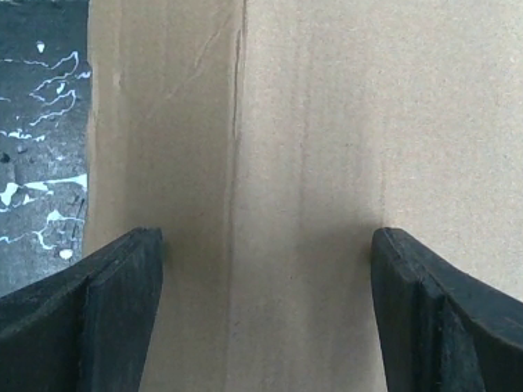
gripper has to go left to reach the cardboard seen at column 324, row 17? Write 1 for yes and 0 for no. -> 0
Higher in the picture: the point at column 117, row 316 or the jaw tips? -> the jaw tips
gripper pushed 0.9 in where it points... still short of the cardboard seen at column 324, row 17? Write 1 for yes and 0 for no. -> 1
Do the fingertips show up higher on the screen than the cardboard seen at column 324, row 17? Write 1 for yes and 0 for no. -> 0
